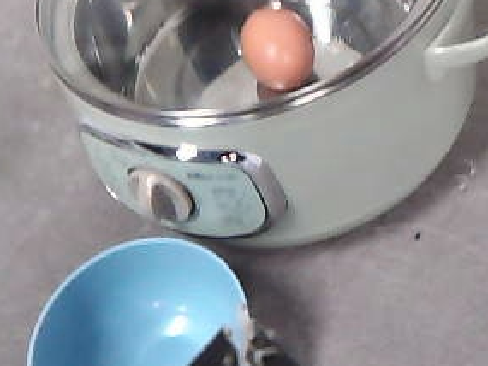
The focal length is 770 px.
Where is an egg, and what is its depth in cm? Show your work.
Location: (276, 41)
Endpoints: (242, 49), (312, 49)
Size in the image = 312 - 242 = 70 px
Actual size: about 4.2 cm
Distance = focal length * actual size / size in the image = 770 * 4.2 / 70 = 46.2 cm
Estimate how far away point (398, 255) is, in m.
0.450
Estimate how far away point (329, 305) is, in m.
0.442
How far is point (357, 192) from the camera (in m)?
0.413
